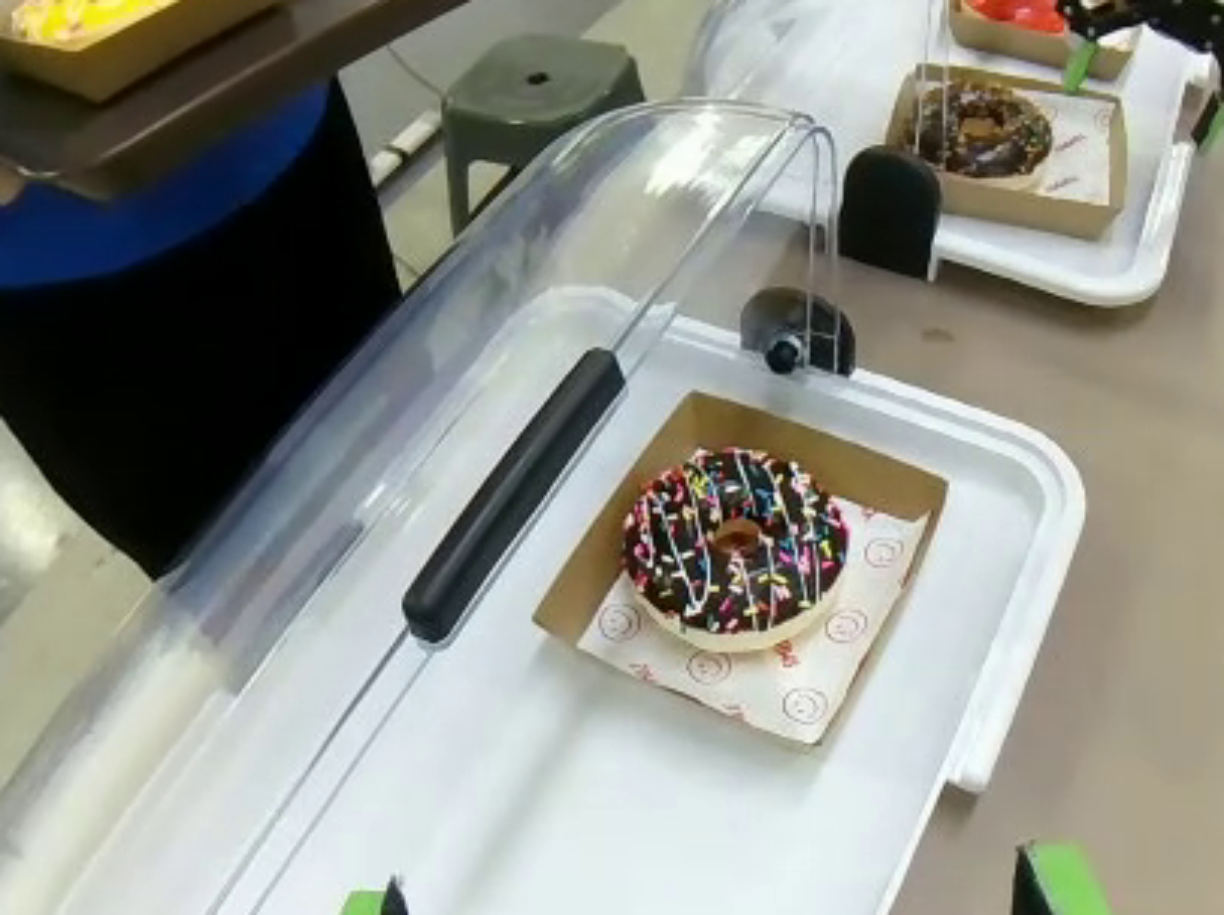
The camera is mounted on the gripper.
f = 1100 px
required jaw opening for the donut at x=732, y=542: 3.6in
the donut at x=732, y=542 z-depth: 17.6in
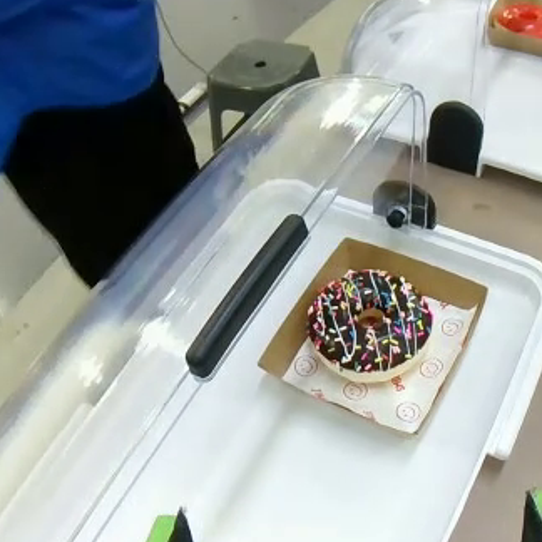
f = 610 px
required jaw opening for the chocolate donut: 3.4in
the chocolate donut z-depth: 17.6in
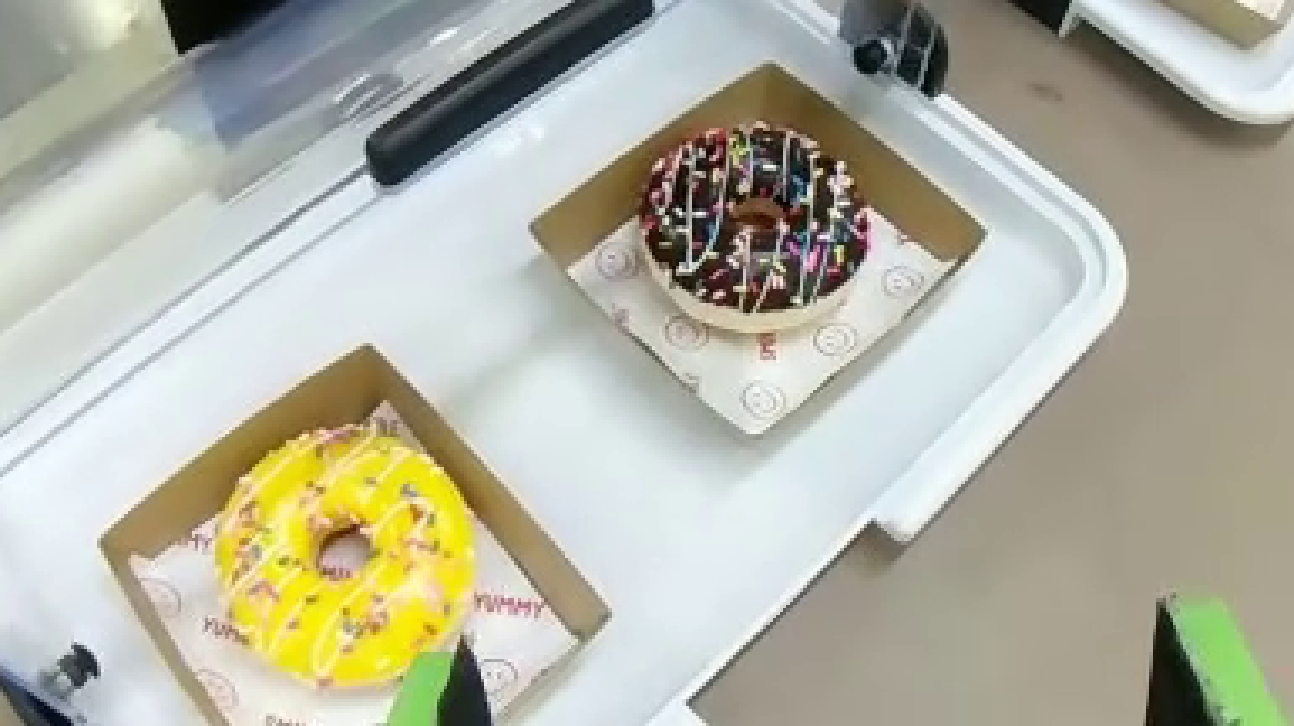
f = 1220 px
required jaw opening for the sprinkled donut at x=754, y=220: 3.6in
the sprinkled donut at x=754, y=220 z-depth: 19.3in
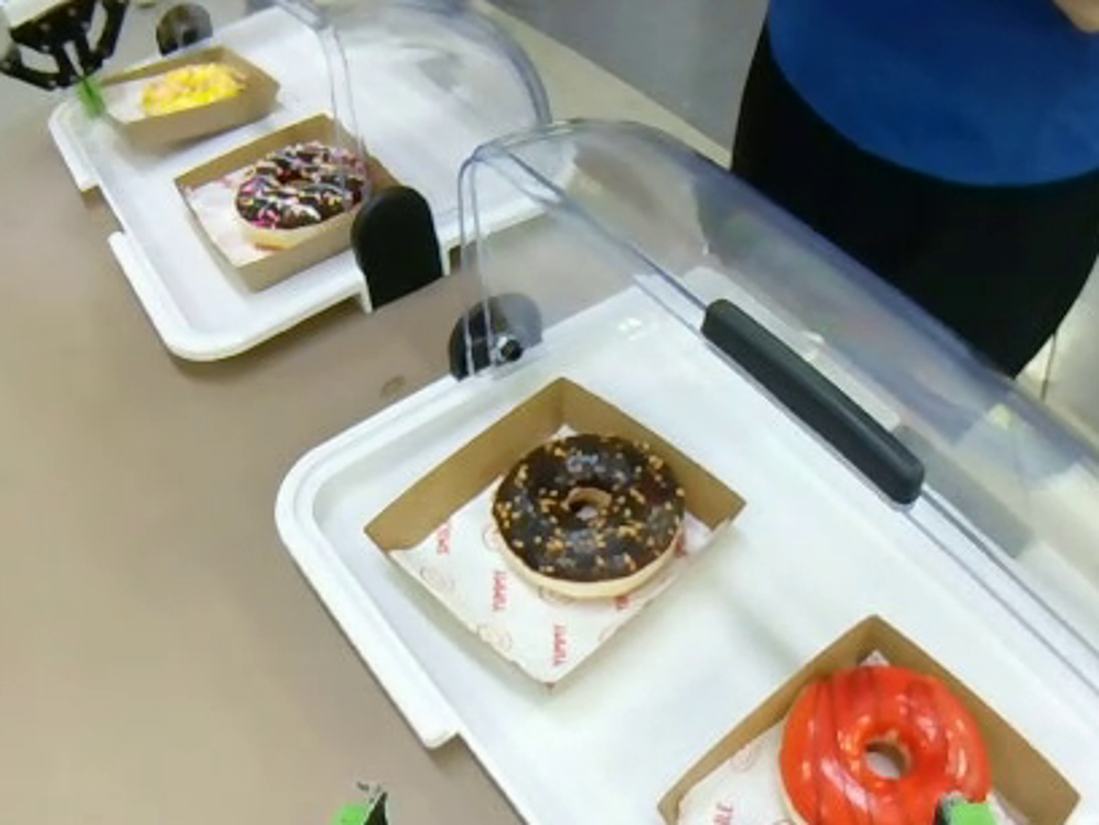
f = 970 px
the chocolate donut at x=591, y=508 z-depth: 18.8in
